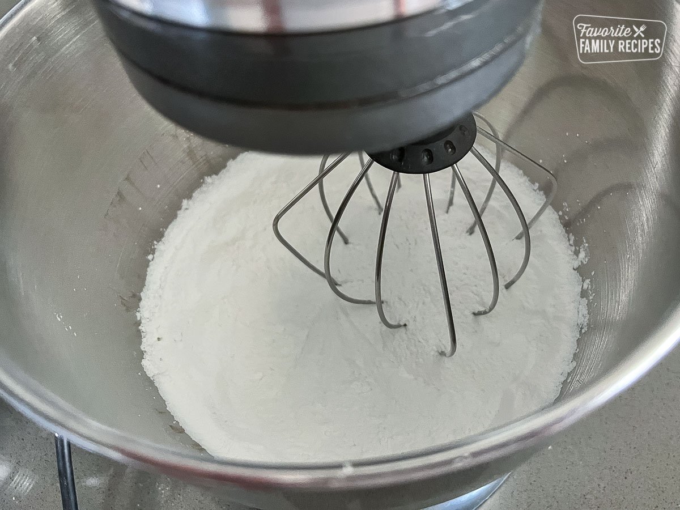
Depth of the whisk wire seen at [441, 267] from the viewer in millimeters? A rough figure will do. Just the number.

309

